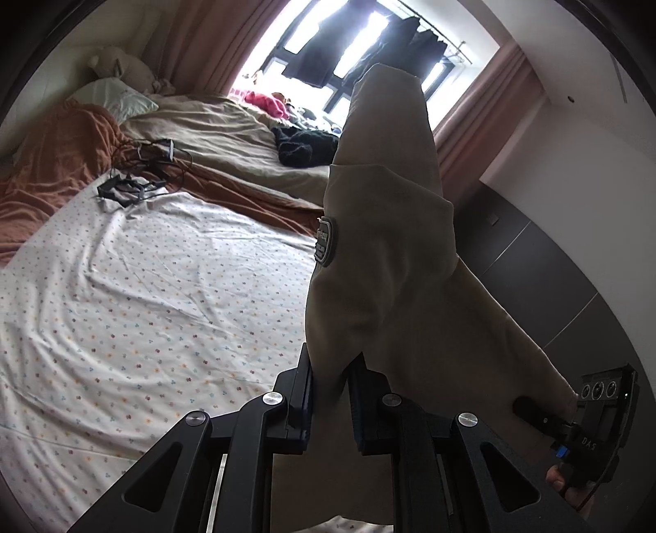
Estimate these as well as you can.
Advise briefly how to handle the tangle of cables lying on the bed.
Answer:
Lift gently, without yanking the wires
Depth estimate for the spot at pixel x=291, y=149, please. Answer in millimetres.
Answer:
1036 mm
180 mm — is the bed at pixel x=156, y=295 closer than that to the camera?
Answer:
No
Please report the distance between the lens and the spot at pixel x=280, y=231. Answer in millimetres.
Answer:
749 mm
Estimate the distance between the camera and the spot at pixel x=534, y=217. Answer in millimetres.
Answer:
1216 mm
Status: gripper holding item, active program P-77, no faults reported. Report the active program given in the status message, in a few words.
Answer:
P-77
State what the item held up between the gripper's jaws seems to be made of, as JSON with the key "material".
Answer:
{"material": "fabric"}
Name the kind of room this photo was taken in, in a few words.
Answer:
a bedroom
